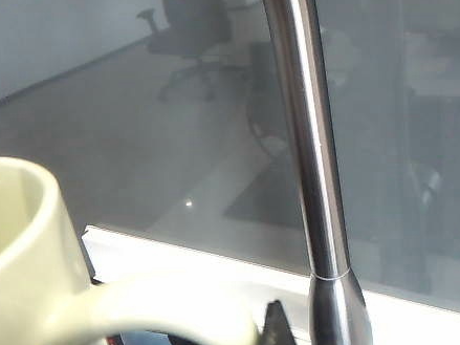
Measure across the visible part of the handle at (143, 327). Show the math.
Actual size ≈ 3.5 cm
Opposite edges: (47, 323), (257, 333)
Size in the image = √((257 - 47)² + (333 - 323)²) = 210 px
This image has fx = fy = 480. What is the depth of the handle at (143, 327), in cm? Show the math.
Distance = focal length · actual size / size in the image = 480 · 3.5 / 210 = 8.0 cm
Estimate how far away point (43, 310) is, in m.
0.080
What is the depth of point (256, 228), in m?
0.403
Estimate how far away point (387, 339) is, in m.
0.378
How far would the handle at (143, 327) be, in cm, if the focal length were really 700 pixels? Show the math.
Distance = focal length · actual size / size in the image = 700 · 3.5 / 210 = 11.7 cm
